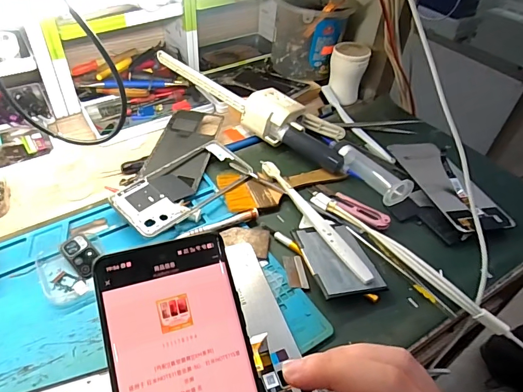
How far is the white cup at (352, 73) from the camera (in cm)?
60.5
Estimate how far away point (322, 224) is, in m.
0.42
